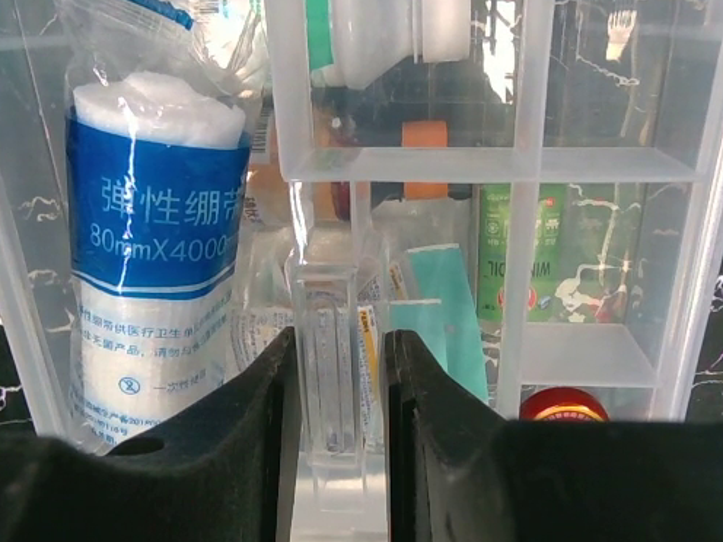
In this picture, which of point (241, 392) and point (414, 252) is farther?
point (414, 252)

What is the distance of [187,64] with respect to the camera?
4.38 inches

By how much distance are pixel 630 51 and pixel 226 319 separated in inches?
7.02

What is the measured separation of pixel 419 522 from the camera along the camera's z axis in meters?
0.073

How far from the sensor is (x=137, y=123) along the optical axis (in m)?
0.104

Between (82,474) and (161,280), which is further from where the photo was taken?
(161,280)

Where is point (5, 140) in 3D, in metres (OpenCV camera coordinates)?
(-0.077, -0.028, 0.126)

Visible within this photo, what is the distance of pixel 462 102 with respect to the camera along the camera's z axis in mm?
218

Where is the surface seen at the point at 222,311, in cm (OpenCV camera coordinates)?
(-3.2, 0.9, 13.3)

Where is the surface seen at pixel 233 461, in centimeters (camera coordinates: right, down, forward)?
(-1.5, 2.2, 6.8)

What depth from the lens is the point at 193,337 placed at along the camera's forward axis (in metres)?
0.126

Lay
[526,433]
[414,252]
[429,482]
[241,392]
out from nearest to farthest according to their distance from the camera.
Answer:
[526,433] < [429,482] < [241,392] < [414,252]

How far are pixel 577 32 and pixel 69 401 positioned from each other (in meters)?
0.206

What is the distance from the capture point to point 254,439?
8.1cm

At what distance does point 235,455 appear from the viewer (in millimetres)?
70

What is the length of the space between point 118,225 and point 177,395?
42 mm

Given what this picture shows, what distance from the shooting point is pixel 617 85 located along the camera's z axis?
21.5 centimetres

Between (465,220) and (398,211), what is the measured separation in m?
0.026

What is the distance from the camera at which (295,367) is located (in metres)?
0.124

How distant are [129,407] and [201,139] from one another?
6.3cm

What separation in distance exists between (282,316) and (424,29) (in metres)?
0.104

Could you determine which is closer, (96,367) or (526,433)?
(526,433)

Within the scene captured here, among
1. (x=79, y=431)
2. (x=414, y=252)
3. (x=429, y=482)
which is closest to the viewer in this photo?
(x=429, y=482)
